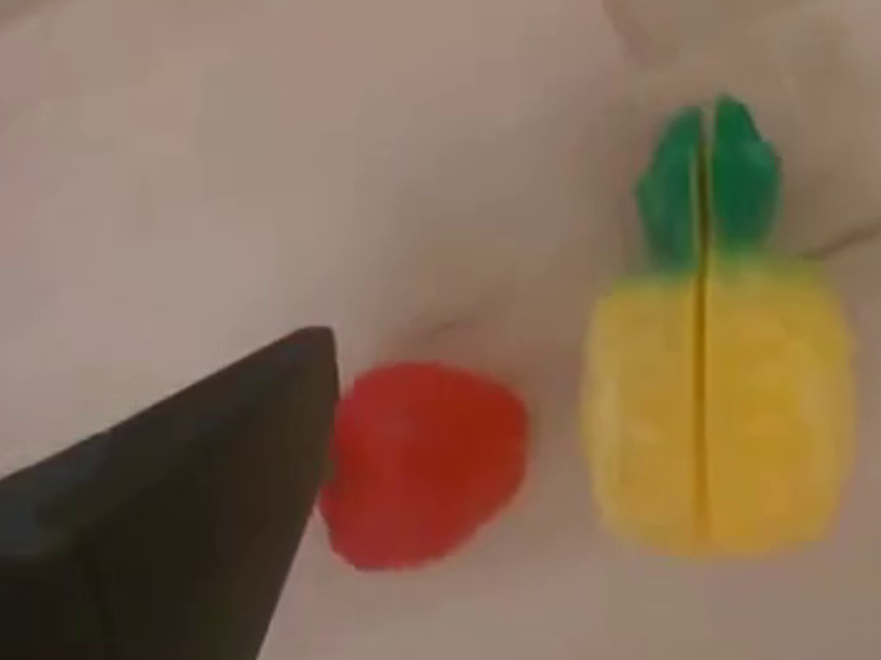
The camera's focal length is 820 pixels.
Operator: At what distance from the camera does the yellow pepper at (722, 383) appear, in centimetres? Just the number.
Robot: 13.1
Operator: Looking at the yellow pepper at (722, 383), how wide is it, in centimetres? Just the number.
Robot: 4.4
